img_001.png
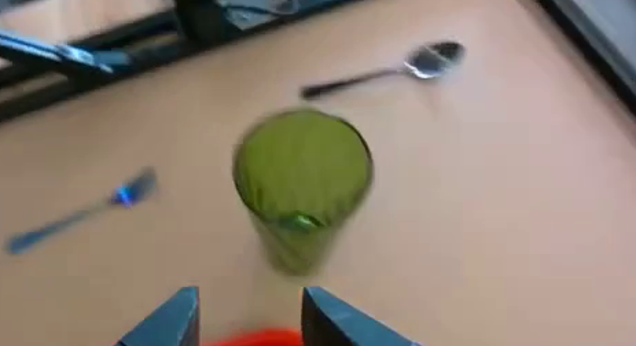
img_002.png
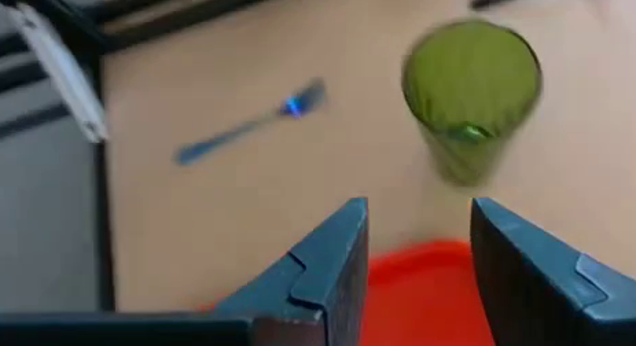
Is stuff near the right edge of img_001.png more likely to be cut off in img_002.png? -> yes
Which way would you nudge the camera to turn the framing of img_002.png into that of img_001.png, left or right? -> right
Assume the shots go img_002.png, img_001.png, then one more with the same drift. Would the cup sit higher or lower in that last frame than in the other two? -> lower
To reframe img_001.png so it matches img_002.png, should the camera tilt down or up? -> down
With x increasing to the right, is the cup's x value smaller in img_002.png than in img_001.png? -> no
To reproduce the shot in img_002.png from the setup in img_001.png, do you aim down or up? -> down
